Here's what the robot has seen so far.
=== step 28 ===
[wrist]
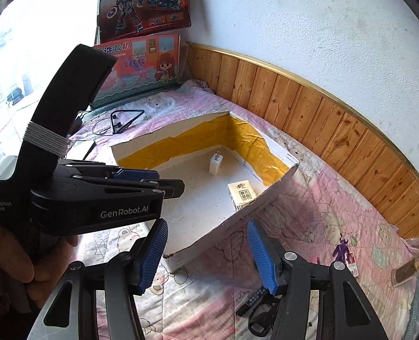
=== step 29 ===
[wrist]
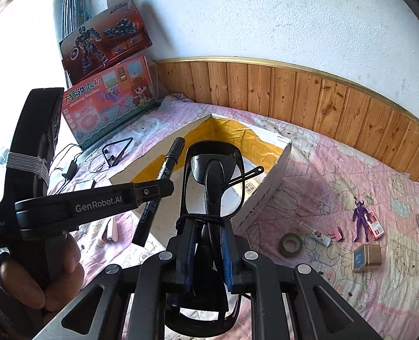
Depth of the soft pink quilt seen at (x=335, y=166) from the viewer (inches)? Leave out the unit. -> 15.9
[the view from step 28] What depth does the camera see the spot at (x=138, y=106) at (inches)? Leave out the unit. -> 23.9
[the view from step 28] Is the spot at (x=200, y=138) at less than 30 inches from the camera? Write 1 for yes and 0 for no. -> 1
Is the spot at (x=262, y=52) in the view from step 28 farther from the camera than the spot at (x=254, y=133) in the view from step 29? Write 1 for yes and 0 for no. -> 1
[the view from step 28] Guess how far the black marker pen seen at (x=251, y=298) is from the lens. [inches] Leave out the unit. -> 8.8
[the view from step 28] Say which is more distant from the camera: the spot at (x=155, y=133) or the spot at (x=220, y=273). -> spot at (x=155, y=133)
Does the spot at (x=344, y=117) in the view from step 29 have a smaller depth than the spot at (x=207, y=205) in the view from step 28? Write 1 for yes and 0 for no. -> 0
